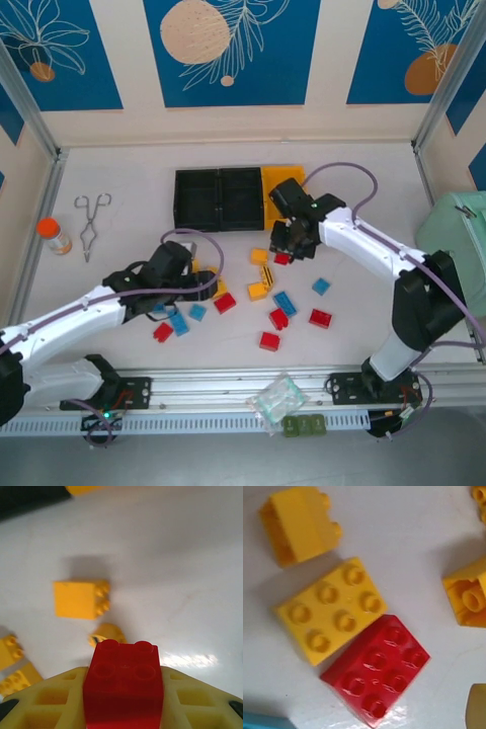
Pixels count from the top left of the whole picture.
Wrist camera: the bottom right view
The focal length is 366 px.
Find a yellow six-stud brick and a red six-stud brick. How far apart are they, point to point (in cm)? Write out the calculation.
Yellow six-stud brick: at (331, 610), depth ≈ 17.2 cm
Red six-stud brick: at (375, 669), depth ≈ 17.6 cm
Offset across the image ≈ 3.6 cm
Depth offset = 17.6 - 17.2 = 0.4 cm
Straight-line distance = √(offset across the image² + depth offset²) = √(3.6² + 0.4²) = 3.6 cm
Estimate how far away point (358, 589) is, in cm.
17.8
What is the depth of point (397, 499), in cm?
21.5
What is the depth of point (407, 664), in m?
0.185
